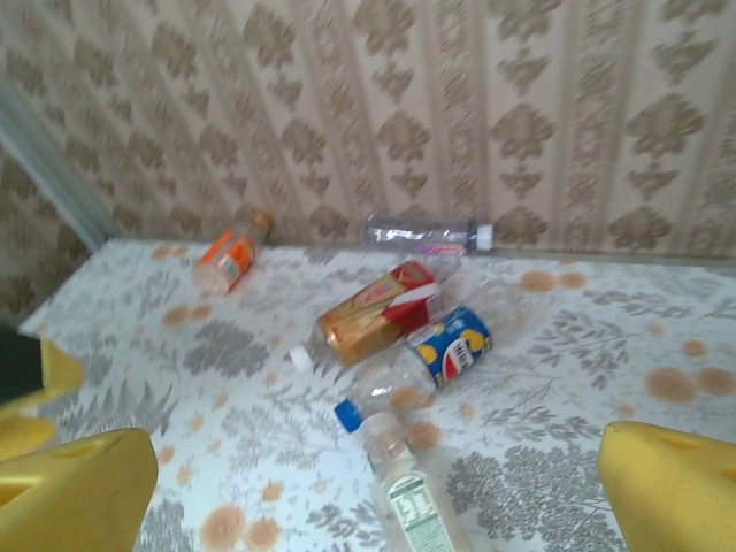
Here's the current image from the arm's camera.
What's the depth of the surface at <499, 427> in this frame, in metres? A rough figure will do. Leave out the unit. 0.43
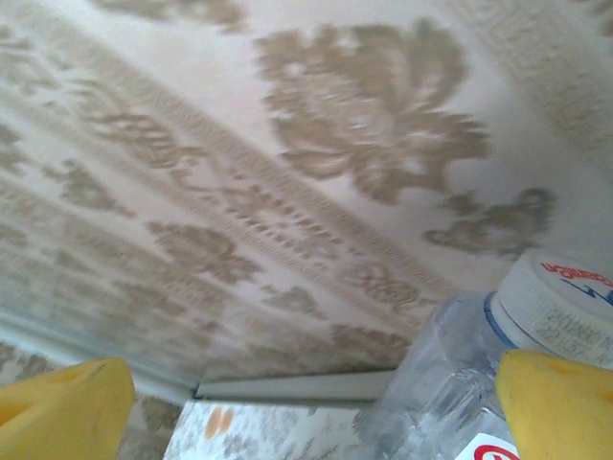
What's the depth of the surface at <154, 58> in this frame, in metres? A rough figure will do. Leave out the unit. 0.11
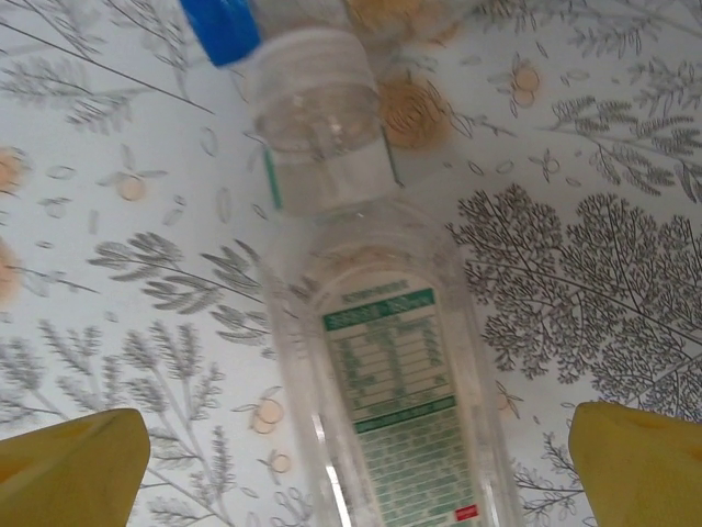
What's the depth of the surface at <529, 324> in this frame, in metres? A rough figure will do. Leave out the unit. 0.17
